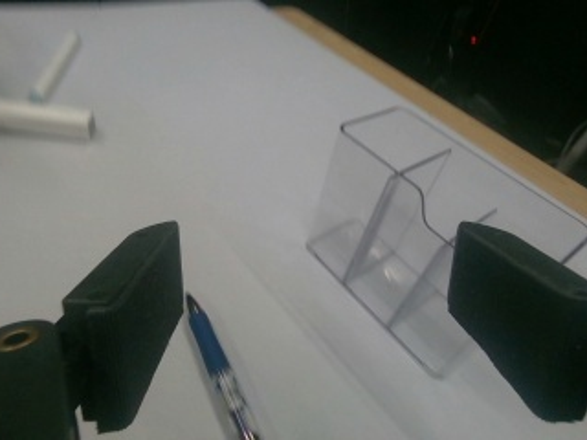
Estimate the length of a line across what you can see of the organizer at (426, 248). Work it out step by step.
Actual size ≈ 11.9 cm
Edges: (352, 296), (489, 159)
Size in pixels = √((489 − 352)² + (296 − 159)²) = 194 px
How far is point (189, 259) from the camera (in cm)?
26.8
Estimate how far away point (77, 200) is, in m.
0.290
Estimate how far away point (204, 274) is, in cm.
26.2
